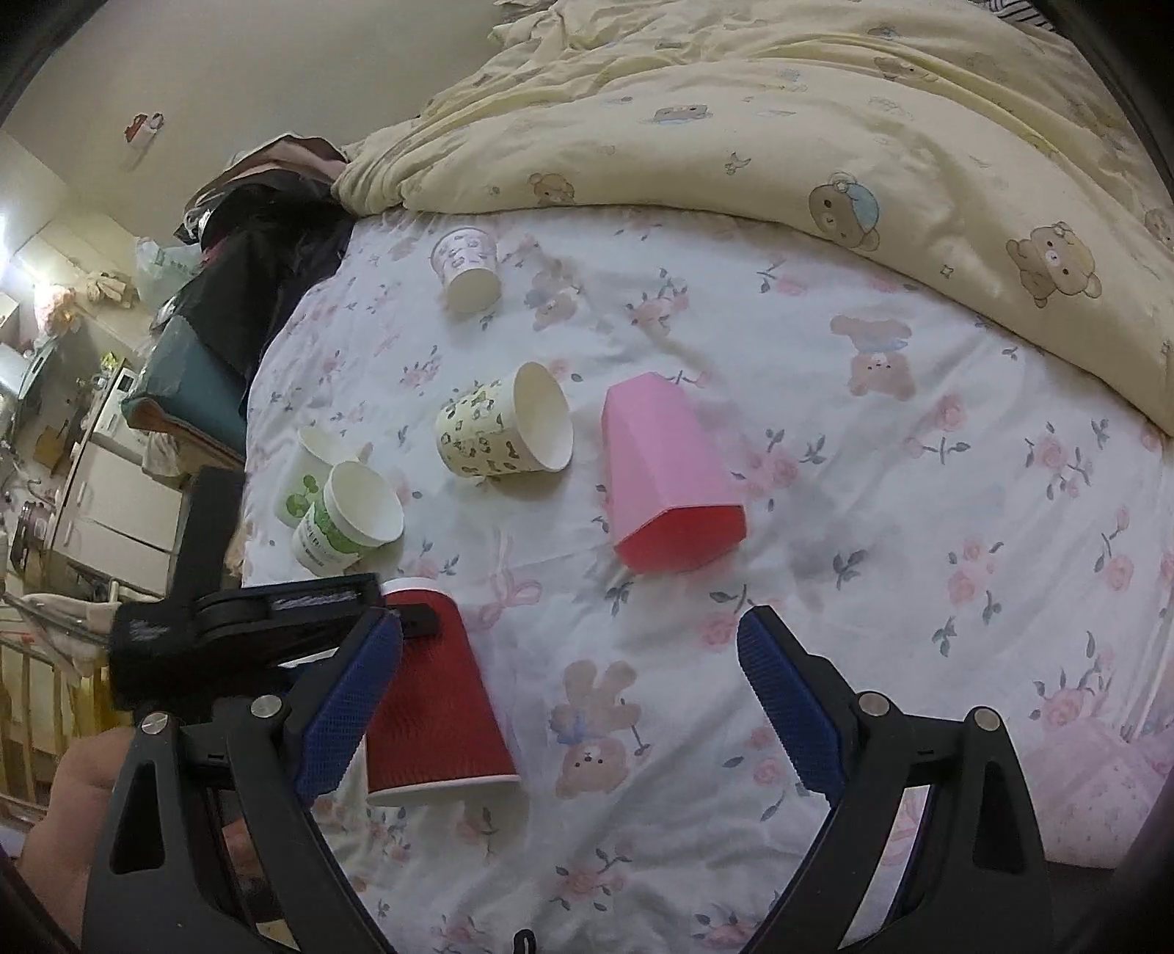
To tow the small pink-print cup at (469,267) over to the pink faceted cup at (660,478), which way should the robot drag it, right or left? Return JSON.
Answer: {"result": "right"}
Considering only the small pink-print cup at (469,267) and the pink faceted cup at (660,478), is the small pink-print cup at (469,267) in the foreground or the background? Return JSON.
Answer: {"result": "the background"}
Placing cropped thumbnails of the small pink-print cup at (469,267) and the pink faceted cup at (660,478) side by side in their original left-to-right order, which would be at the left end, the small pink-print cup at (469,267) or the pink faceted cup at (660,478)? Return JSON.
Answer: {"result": "the small pink-print cup"}
